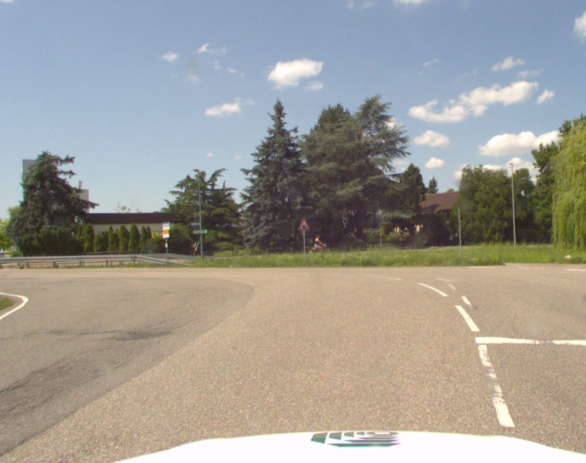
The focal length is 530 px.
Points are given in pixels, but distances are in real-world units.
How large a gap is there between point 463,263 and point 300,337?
20611mm

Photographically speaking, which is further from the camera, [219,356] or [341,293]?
[341,293]

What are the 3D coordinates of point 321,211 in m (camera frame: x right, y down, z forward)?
(3.19, -2.04, 54.73)

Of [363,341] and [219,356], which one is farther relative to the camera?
[363,341]

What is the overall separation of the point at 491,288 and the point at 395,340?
21.3ft

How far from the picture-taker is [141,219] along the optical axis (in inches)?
2223

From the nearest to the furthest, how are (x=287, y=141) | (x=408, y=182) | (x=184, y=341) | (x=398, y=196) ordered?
(x=184, y=341) < (x=287, y=141) < (x=398, y=196) < (x=408, y=182)

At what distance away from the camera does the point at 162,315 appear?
1062 cm

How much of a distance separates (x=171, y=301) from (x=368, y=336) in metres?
6.53

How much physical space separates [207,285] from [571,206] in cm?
2728

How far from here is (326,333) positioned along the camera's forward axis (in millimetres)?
7869

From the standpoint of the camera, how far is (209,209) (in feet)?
226

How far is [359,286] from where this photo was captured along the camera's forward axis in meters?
14.3

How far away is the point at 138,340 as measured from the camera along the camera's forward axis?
8.33 meters

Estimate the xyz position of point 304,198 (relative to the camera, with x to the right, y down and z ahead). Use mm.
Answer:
(1288, -3122, 50073)

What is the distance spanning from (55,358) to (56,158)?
51.3 meters

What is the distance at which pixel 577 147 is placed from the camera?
3467cm

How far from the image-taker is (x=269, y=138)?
51.5 metres

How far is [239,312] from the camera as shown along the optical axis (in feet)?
34.2

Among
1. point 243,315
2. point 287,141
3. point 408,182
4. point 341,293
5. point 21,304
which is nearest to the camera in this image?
point 243,315

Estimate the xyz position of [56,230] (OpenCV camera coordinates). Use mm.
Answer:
(-22637, -170, 54704)

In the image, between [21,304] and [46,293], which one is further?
[46,293]

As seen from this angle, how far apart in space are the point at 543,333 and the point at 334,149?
49200 millimetres
